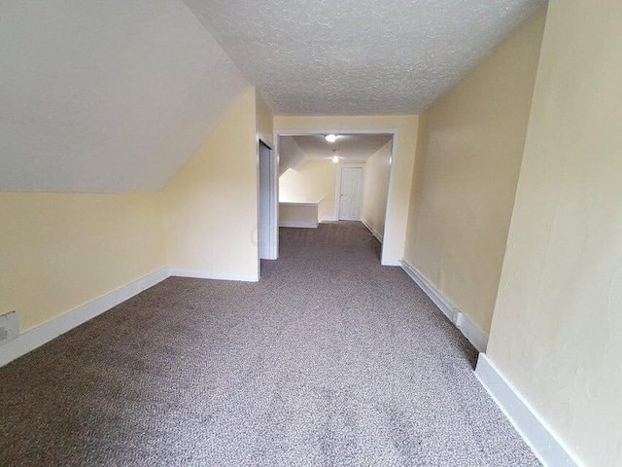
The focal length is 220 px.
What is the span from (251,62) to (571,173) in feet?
7.22

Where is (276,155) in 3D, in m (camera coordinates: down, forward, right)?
(-1.16, 3.33, -0.51)

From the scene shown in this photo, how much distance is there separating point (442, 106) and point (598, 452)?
2725 millimetres

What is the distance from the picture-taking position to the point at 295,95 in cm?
254

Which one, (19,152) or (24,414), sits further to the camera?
(19,152)

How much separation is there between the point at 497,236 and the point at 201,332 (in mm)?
2200

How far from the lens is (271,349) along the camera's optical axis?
1533 millimetres

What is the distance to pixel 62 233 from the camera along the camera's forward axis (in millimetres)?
1672

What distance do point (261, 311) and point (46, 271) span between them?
5.09 feet

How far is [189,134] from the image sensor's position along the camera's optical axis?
7.31ft

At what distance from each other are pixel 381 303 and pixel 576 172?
1695 millimetres

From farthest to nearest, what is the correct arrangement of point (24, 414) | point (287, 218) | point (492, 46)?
point (287, 218) > point (492, 46) > point (24, 414)

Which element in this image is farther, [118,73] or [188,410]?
[118,73]

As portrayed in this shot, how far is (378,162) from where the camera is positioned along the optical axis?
5.98 meters

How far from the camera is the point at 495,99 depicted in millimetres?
1594

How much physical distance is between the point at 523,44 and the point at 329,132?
219 cm

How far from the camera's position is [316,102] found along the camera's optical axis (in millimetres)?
2730

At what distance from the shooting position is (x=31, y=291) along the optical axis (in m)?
1.50

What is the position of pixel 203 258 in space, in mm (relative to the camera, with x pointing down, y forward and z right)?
(305, 2760, -1323)

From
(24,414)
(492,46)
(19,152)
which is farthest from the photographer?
(492,46)

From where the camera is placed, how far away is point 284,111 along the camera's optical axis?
10.1 ft

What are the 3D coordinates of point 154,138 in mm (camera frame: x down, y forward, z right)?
(-809, 1913, -1340)

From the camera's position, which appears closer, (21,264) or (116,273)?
(21,264)
